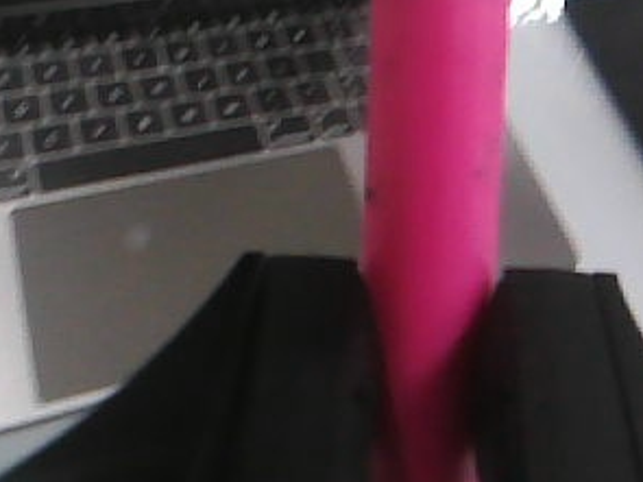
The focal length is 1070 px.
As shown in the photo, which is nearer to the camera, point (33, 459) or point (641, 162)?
point (33, 459)

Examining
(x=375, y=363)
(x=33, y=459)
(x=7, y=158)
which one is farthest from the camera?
(x=7, y=158)

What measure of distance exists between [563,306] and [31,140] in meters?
0.386

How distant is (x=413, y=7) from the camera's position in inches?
3.95

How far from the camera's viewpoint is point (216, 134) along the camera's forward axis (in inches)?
18.62

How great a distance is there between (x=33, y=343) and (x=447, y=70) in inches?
13.11

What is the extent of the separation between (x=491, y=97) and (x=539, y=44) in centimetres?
45.7

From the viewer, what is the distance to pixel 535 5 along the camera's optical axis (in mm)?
559

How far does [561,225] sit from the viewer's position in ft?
1.528

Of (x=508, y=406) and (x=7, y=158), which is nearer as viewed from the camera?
(x=508, y=406)

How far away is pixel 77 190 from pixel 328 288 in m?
0.354

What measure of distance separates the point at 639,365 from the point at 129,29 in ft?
1.433

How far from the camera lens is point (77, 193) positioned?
44.9 cm

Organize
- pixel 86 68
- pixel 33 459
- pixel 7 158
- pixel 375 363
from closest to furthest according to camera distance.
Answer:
pixel 33 459 < pixel 375 363 < pixel 7 158 < pixel 86 68

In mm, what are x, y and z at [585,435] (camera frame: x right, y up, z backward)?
(22, -16, -88)

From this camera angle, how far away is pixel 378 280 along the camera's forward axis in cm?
11.0

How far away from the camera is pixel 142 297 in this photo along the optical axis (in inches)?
16.73

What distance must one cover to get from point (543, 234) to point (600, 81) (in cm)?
11.5

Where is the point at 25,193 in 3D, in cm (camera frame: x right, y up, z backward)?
(-11.8, 2.0, -44.6)

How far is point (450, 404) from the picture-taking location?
0.112 metres

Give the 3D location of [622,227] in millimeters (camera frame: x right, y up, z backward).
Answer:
(137, 5, -480)

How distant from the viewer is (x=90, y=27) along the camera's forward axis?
0.501 metres

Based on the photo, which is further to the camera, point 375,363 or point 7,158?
point 7,158
